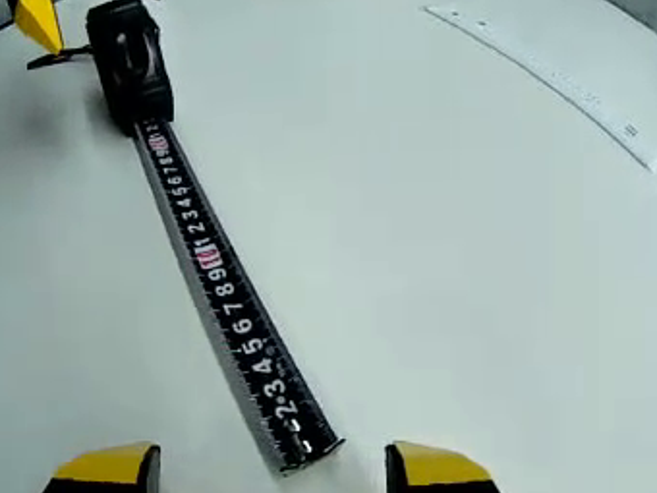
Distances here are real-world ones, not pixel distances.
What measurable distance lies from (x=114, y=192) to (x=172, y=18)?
27.4cm

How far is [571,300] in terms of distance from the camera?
0.642 feet

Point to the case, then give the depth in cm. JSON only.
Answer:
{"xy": [132, 47], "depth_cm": 21.7}

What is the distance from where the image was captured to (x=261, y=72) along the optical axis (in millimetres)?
303

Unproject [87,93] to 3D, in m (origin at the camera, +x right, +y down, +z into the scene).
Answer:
(-0.202, -0.135, 0.292)

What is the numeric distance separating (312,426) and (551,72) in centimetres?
39.4

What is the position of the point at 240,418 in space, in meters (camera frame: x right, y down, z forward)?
(-0.034, 0.070, 0.154)

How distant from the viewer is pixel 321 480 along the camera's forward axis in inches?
5.60

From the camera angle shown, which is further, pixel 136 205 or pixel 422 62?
pixel 422 62

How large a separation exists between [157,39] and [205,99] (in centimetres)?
6.3

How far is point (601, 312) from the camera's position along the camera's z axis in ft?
0.631

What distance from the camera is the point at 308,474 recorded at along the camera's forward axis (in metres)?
0.143

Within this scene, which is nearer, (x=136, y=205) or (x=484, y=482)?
(x=484, y=482)

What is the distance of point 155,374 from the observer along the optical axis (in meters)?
0.162

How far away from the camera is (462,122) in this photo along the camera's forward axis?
10.89 inches

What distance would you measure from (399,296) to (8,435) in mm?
200

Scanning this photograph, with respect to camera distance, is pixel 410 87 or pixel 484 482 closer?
pixel 484 482

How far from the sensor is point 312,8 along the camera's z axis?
1.278ft
